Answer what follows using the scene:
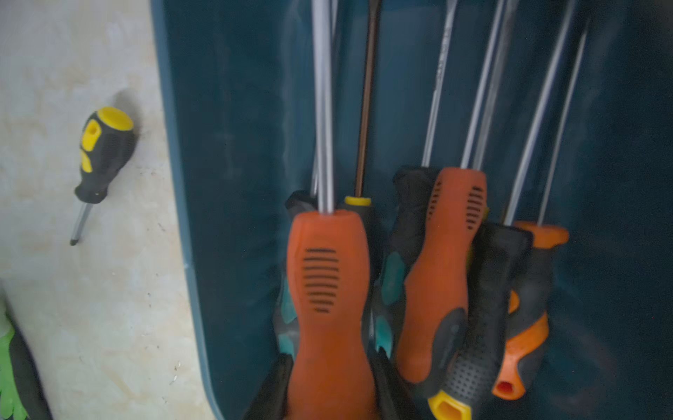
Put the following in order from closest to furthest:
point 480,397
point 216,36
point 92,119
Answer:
point 216,36 → point 480,397 → point 92,119

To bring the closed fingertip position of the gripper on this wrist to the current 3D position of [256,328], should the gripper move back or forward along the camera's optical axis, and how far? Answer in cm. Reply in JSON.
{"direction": "forward", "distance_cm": 4.0}

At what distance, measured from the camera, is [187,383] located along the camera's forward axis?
245 mm

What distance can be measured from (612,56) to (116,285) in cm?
38.2

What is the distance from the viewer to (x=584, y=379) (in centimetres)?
9.2

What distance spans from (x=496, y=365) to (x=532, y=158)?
8.8cm

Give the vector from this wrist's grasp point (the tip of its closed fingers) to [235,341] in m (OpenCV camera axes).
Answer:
(-0.050, 0.007, 0.027)

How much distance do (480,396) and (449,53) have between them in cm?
14.3

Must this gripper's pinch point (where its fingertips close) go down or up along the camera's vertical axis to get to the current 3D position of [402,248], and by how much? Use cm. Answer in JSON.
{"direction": "up", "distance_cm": 3.9}

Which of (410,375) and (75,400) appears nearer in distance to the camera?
(410,375)

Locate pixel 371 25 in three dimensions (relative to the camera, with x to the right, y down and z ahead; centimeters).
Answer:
(1.9, -8.6, 11.0)

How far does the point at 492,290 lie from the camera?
10.1 cm

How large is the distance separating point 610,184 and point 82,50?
32.9 cm

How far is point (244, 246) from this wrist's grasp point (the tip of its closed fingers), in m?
0.064

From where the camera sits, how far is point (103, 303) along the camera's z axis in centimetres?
25.8

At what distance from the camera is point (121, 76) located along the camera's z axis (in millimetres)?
175

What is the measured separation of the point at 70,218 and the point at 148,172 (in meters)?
0.131

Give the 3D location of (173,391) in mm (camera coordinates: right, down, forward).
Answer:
(-174, 173, 258)

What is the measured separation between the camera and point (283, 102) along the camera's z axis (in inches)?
4.94

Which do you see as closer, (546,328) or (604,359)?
(604,359)

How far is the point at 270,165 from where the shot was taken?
0.125 meters

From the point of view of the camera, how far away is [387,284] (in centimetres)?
12.1

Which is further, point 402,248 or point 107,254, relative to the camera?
point 107,254

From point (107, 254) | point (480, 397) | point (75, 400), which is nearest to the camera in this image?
point (480, 397)

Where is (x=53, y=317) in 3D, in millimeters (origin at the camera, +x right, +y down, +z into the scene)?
(-357, 113, 301)

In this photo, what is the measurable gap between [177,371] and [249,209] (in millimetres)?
231

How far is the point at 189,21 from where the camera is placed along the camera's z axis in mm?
74
